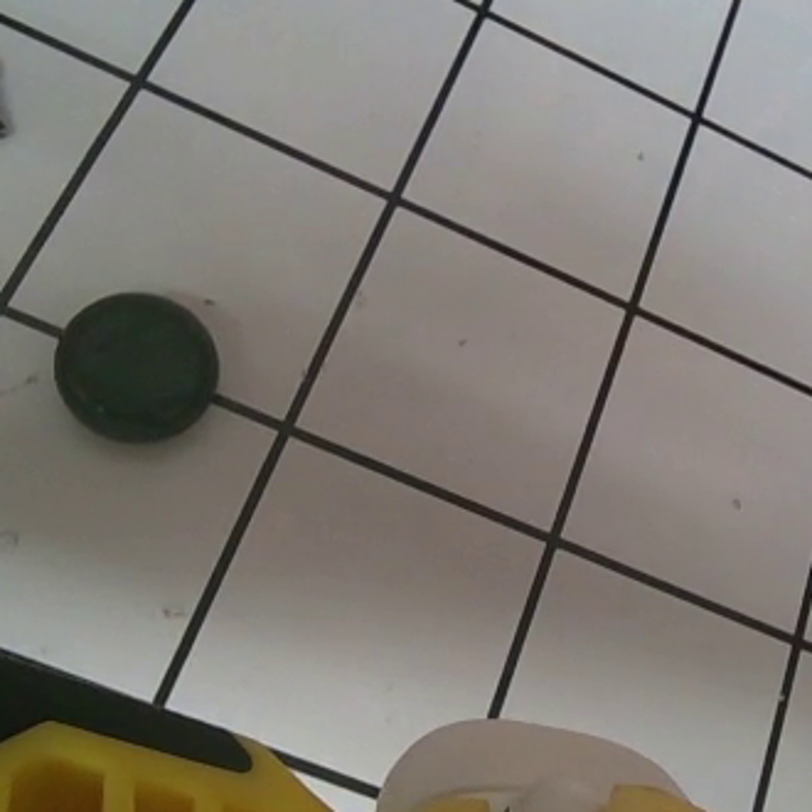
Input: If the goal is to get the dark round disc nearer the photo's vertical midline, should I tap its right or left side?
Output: Left
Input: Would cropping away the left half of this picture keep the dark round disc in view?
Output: No
